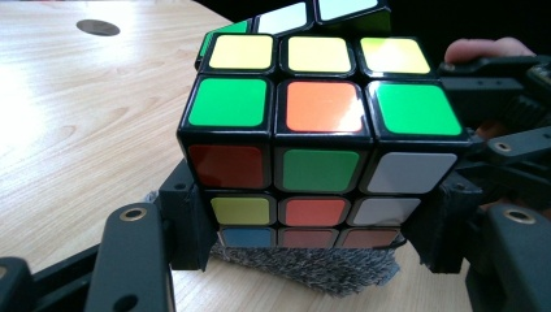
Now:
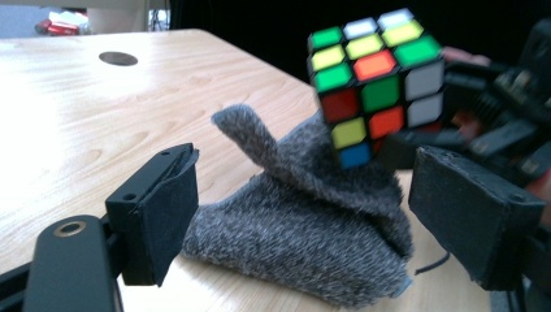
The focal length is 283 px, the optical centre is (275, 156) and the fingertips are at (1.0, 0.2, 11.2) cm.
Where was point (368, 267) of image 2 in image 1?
[354, 255]
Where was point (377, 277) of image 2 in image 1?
[363, 265]
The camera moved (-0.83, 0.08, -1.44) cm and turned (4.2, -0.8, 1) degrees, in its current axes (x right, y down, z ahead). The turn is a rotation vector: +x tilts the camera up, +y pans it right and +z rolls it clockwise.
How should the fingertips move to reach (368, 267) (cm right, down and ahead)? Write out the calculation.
Match in image 1: (354, 255)
Lens distortion: small
Without the rotation = (354, 255) rotated by (-4.2, 0.8, -1) degrees = (363, 278)
Parallax in y = 278 − 267 = 11 px
Pixels from centre = 278 − 156 = 122 px
Depth = (focal length × move down − pixels from centre × move ahead) ÷ parallax = (283 × 0.08 − 122 × (-1.44)) ÷ 11 = (22.64 − (-175.68)) ÷ 11 = 198.32 ÷ 11 = 18.0 cm
Right of the camera = (x − centre x) × depth ÷ focal length = (368 − 275) × 18.0 ÷ 283 = 5.9 cm
Down from the camera = (y − centre y) × depth ÷ focal length = (267 − 156) × 18.0 ÷ 283 = 7.1 cm
Offset = (right, down, depth) − fingertips = (5.9, 7.1, 18.0) − (1.0, 0.2, 11.2) = (4.9, 6.9, 6.8) cm
Would closing now pinch that exact spot? no
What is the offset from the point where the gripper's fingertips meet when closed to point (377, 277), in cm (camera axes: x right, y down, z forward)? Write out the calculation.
Match in image 1: (363, 265)
Lens distortion: small
Without the rotation = (363, 265) rotated by (-4.2, 0.8, -1) degrees = (372, 288)
Parallax in y = 288 − 277 = 11 px
Pixels from centre = 288 − 156 = 132 px
Depth = (focal length × move down − pixels from centre × move ahead) ÷ parallax = (283 × 0.08 − 132 × (-1.44)) ÷ 11 = (22.64 − (-190.08)) ÷ 11 = 212.72 ÷ 11 = 19.3 cm
Right of the camera = (x − centre x) × depth ÷ focal length = (377 − 275) × 19.3 ÷ 283 = 7.0 cm
Down from the camera = (y − centre y) × depth ÷ focal length = (277 − 156) × 19.3 ÷ 283 = 8.3 cm
Offset = (right, down, depth) − fingertips = (7.0, 8.3, 19.3) − (1.0, 0.2, 11.2) = (6.0, 8.1, 8.1) cm
Would closing now pinch that exact spot? no
